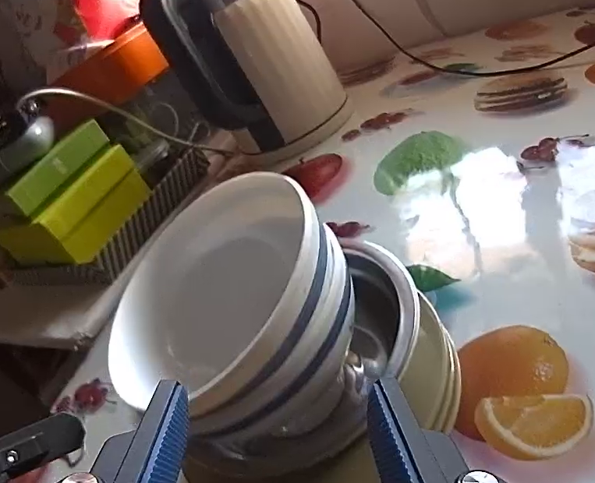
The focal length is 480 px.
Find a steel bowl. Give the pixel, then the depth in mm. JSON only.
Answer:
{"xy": [375, 315], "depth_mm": 214}

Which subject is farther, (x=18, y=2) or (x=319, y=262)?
(x=18, y=2)

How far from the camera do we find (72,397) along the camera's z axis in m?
0.375

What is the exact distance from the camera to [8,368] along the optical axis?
0.961 metres

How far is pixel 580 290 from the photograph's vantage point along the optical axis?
0.718 ft

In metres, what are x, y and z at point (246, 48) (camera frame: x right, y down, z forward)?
(-0.050, -0.194, 0.452)

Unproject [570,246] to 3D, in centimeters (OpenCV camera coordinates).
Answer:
(15.6, 0.1, 24.3)

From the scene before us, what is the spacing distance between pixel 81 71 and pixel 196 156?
208mm

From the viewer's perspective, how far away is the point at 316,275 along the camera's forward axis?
15.8cm

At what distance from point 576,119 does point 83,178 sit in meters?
0.521

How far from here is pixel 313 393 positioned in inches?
6.40

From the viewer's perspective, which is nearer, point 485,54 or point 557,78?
point 557,78

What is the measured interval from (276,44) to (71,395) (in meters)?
0.391

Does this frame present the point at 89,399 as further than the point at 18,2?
No

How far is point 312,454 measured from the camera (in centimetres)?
17.0

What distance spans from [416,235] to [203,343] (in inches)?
6.86

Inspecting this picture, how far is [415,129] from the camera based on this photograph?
0.434 meters

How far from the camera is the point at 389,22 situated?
2.005ft
